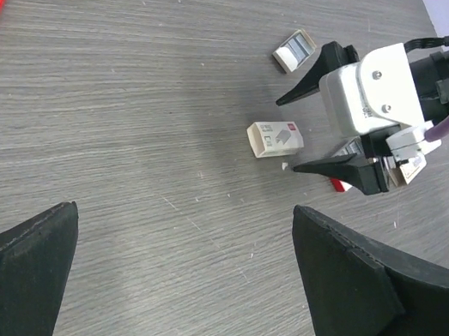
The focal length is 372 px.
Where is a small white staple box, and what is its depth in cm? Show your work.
Location: (269, 136)
Edge pixels: (274, 122), (276, 156)
Apparent span = sqrt((276 - 274)**2 + (156 - 122)**2) = 34 px
Actual span ~ 3.4 cm
Distance = focal length * actual span / apparent span = 372 * 3.4 / 34 = 37.2 cm
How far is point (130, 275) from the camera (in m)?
0.265
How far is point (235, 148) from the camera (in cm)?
34.9
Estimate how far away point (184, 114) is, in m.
0.329
